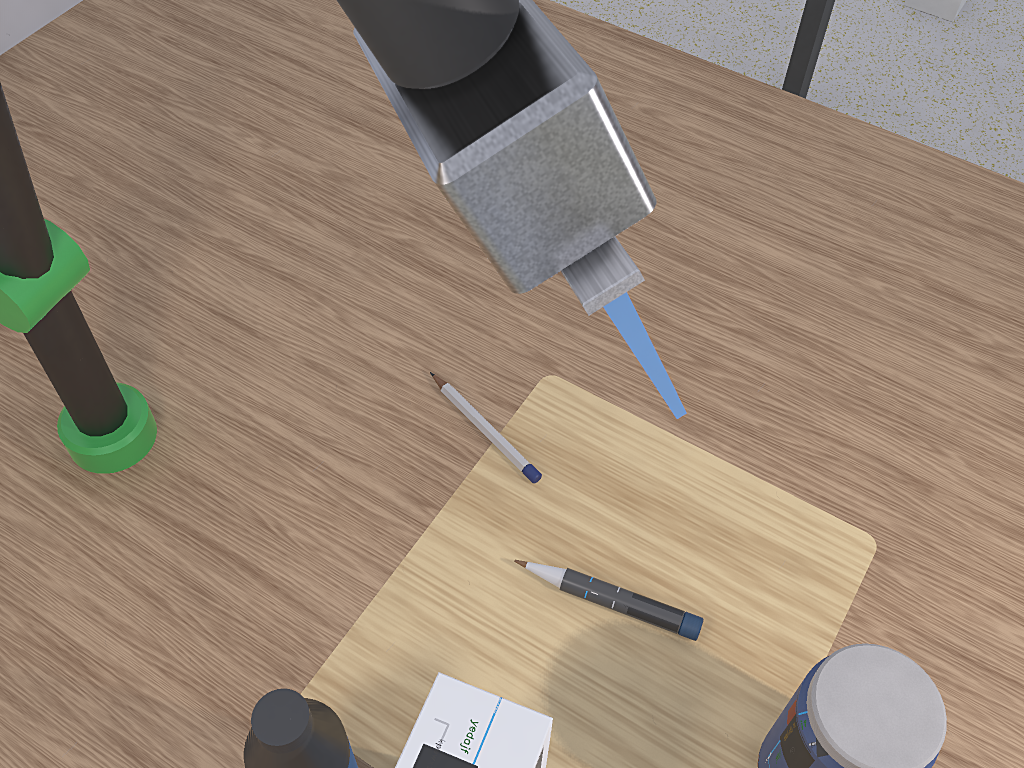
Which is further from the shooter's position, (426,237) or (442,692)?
(426,237)

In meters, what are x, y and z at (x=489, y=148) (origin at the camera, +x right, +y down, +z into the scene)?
(-0.006, -0.065, 0.289)

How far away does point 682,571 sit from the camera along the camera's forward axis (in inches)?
31.00

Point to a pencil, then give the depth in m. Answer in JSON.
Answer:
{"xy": [488, 430], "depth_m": 0.848}

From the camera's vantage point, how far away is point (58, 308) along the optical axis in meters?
0.70

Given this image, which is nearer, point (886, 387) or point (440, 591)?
point (440, 591)

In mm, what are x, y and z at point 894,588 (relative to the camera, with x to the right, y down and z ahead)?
(285, 152, 783)

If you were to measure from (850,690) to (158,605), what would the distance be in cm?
48.1

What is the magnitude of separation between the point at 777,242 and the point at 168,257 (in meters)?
0.57

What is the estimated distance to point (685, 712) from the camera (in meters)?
0.72

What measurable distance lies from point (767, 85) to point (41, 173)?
2.464 ft

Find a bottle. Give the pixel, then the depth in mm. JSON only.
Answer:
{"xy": [296, 734], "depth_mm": 540}

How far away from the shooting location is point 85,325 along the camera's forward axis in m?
0.74

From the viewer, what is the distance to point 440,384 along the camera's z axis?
34.48 inches

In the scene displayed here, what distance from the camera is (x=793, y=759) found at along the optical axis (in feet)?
2.04

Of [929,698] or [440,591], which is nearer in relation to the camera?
[929,698]

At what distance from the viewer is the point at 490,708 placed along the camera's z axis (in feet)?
1.79

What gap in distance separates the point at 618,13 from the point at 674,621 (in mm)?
1967

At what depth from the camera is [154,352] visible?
90.1 centimetres
